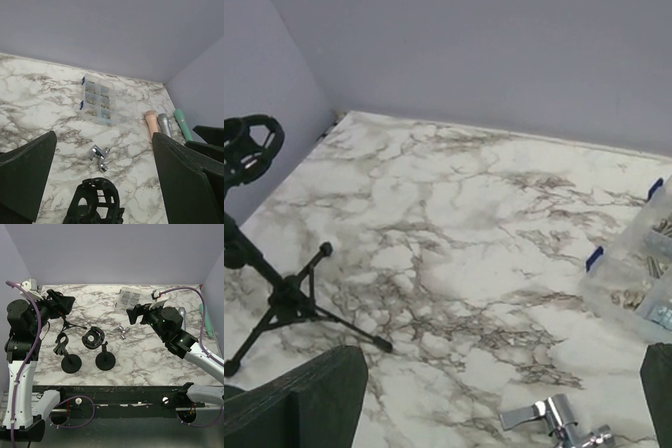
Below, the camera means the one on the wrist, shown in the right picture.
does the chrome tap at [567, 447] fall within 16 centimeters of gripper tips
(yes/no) No.
